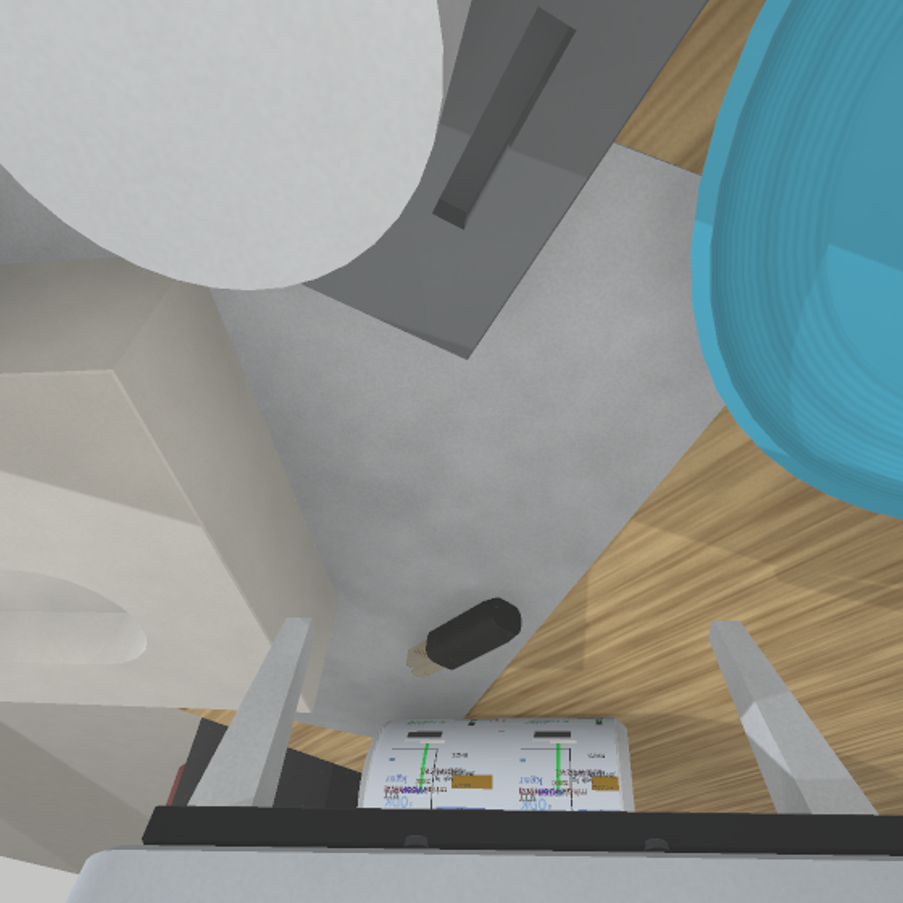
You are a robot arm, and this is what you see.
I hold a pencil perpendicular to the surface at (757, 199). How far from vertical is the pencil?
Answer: about 24°
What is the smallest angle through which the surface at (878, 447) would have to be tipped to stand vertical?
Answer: about 67°
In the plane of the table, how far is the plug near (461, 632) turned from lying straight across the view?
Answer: about 51°
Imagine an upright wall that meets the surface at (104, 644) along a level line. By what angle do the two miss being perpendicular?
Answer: about 90°
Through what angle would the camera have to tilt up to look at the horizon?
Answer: about 44°
